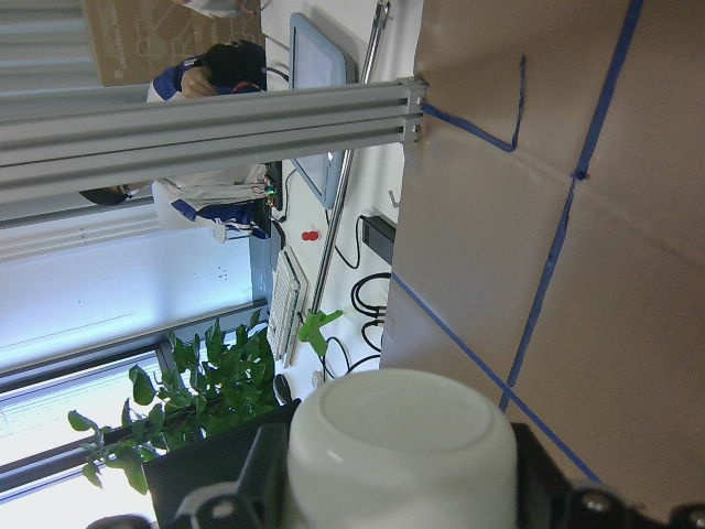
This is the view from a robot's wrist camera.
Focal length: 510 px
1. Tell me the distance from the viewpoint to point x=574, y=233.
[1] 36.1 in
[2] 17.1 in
[2] 17.1 in
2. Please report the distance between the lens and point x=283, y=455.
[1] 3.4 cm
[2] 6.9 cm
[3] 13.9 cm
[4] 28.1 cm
[3] 13.9 cm
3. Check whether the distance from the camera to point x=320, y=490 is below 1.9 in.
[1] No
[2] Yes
[1] No
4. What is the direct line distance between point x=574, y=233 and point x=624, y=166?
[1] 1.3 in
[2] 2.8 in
[2] 2.8 in
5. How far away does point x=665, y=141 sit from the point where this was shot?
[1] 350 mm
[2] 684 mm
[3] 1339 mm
[1] 350 mm
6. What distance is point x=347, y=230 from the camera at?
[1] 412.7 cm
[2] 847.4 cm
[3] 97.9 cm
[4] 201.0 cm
[3] 97.9 cm
